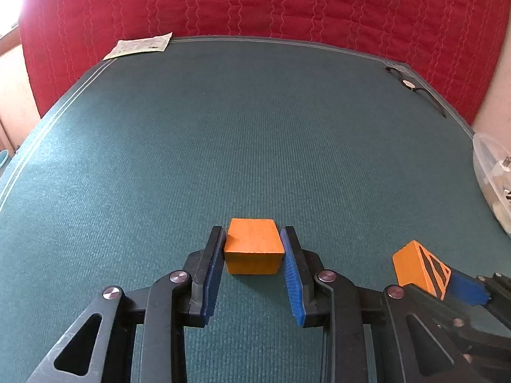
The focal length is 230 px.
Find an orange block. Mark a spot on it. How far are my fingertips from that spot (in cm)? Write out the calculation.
Where the fingertips would meet: pixel (255, 233), depth: about 13.1 cm
Orange block: pixel (252, 249), depth: about 10.7 cm
Forward = object depth - fingertip depth = 10.7 - 13.1 = -2.4 cm
Right of the fingertips: about -0.1 cm
Down from the fingertips: about 0.2 cm
Total distance = sqrt(forward^2 + right^2 + down^2) = sqrt((-2.4)^2 + (-0.1)^2 + 0.2^2) = 2.4 cm
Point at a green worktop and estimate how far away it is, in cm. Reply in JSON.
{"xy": [254, 142], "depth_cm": 21.8}
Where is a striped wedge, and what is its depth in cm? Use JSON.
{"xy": [420, 269], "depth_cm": 11.1}
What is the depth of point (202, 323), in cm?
6.5
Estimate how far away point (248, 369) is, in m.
0.09
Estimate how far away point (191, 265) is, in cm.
9.0
